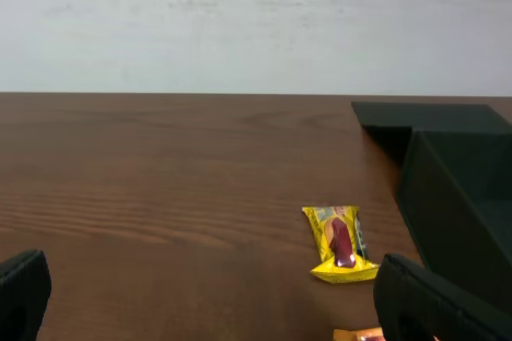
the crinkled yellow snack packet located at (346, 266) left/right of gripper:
right
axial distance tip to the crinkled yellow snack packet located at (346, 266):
5.2 inches
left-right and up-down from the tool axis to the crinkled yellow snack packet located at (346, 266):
right 4.1 inches; down 5.1 inches
